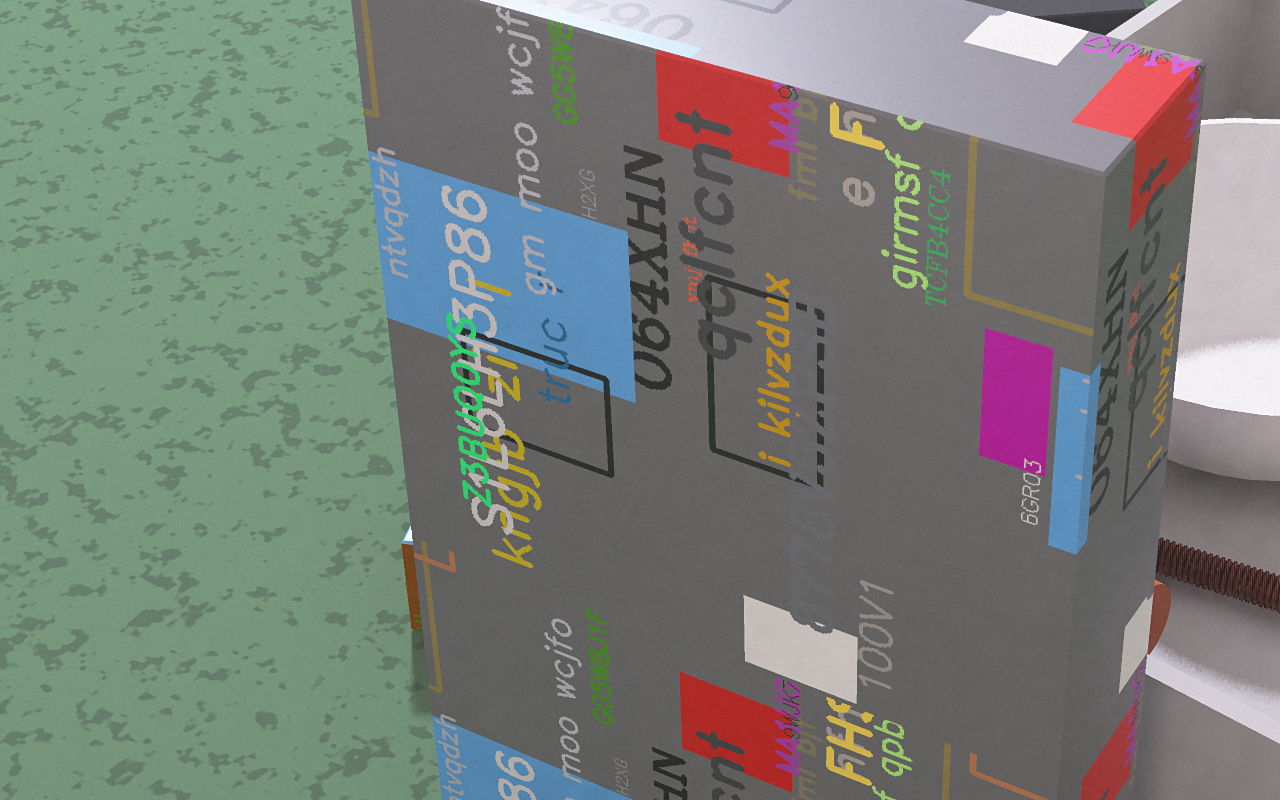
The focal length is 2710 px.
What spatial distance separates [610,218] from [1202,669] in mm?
308

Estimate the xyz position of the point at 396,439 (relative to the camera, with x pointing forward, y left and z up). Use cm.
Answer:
(94.7, 8.5, -1.4)

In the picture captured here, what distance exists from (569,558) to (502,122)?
0.13 meters

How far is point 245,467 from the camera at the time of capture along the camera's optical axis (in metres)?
0.94

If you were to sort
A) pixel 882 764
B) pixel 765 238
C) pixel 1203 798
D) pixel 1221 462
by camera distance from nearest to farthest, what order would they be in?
pixel 765 238
pixel 882 764
pixel 1203 798
pixel 1221 462

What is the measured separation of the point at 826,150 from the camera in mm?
572

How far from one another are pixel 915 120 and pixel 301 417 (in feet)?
1.46

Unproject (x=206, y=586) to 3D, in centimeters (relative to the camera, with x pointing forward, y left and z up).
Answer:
(88.8, 14.2, -6.1)

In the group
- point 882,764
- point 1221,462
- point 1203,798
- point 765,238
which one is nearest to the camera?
point 765,238

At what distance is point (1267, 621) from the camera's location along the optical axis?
850 millimetres

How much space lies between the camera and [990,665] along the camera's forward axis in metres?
0.63

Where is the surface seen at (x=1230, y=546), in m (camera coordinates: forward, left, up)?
(0.880, -0.192, -0.048)

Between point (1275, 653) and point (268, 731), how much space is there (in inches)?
12.26

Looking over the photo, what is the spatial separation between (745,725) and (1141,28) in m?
0.42

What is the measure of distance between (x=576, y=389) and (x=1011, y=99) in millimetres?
144

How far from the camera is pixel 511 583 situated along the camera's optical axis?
70.9 centimetres

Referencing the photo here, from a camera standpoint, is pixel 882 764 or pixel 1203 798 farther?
pixel 1203 798

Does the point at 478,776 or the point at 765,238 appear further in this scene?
the point at 478,776

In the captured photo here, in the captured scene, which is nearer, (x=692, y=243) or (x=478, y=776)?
(x=692, y=243)

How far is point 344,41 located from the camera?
1175 mm

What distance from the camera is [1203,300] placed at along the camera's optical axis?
0.97 metres

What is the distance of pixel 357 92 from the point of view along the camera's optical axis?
3.740ft

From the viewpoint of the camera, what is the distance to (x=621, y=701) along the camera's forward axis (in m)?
0.71
